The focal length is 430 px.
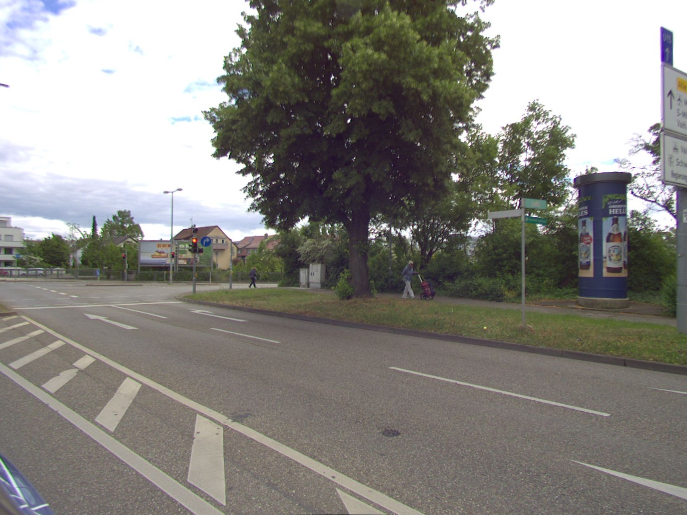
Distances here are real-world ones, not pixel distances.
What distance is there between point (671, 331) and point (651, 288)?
923cm

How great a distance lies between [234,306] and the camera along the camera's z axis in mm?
16142

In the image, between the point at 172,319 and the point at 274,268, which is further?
the point at 274,268

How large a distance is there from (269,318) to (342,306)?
2.31 m

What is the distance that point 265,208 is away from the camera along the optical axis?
14426mm

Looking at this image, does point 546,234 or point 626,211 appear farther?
point 546,234

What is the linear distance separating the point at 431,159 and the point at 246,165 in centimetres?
718

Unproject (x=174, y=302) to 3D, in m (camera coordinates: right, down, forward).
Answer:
(-6.82, 1.75, 17.25)

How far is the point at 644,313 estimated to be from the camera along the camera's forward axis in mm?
11224

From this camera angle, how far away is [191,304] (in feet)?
53.4

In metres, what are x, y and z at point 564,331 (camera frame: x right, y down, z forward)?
(4.45, 1.45, 8.60)

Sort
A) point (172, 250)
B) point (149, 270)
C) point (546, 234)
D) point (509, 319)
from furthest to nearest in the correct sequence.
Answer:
point (149, 270) → point (172, 250) → point (546, 234) → point (509, 319)

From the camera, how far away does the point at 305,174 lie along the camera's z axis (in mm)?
14309

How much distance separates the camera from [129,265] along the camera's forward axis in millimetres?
48898

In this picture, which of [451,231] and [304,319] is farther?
[451,231]

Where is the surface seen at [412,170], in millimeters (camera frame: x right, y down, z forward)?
(2184, -2683, 13577)

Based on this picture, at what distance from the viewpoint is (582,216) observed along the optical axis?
1392 cm

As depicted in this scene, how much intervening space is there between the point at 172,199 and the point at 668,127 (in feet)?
124

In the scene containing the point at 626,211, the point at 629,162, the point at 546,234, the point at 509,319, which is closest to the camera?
the point at 509,319

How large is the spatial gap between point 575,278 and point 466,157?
7.01 meters

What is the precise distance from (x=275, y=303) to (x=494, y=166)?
42.0 ft

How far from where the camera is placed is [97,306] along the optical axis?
14765 millimetres

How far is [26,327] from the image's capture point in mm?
9363
